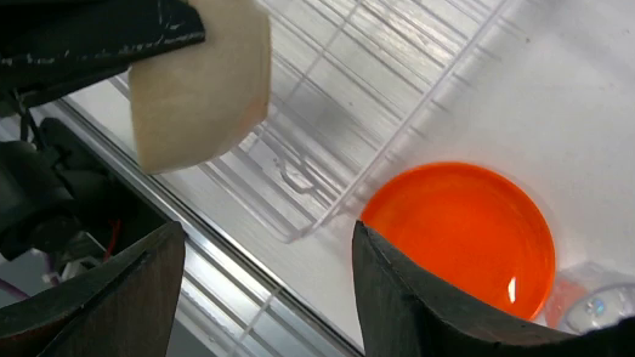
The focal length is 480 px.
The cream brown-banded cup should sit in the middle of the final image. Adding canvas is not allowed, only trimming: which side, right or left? right
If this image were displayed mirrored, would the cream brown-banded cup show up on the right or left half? right
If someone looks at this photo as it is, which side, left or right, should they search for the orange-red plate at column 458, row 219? right
